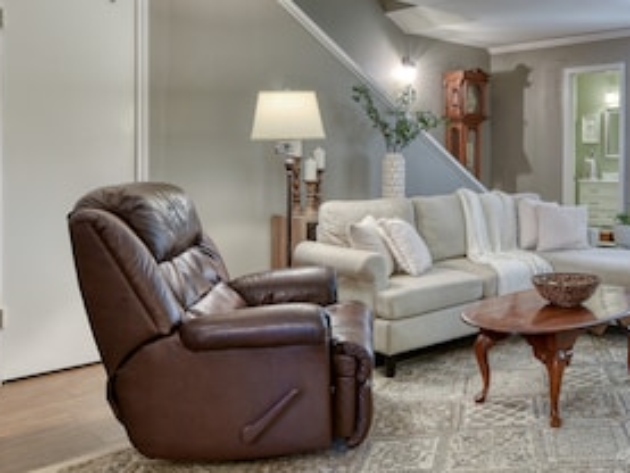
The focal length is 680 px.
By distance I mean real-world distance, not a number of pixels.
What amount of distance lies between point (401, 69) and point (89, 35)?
294cm

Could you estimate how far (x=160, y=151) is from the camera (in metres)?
4.22

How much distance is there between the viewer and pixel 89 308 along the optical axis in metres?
2.62

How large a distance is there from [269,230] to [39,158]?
1.44m

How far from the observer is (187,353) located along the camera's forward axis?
2.57m

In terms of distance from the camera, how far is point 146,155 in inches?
164

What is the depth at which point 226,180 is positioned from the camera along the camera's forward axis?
4480mm

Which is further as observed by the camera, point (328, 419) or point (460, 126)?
point (460, 126)

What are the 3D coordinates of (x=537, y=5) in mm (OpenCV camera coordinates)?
(1841, -1915, 5224)

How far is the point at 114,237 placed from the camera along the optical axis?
8.28 ft

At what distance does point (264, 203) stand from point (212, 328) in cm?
218

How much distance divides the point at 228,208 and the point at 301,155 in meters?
0.57

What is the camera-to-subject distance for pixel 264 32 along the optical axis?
4555 mm

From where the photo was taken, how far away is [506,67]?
23.8 feet

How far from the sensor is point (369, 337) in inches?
113

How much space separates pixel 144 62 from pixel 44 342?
1608 millimetres

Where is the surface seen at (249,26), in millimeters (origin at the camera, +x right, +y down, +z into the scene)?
(-414, -1394, 4492)

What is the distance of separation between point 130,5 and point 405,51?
9.29 feet

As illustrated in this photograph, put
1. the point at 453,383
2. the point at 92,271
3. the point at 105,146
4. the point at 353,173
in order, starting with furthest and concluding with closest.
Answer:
the point at 353,173 → the point at 105,146 → the point at 453,383 → the point at 92,271

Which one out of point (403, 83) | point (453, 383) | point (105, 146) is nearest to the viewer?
point (453, 383)

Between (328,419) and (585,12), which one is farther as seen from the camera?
(585,12)

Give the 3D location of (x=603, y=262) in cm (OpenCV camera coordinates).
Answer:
(181, 17, 403)
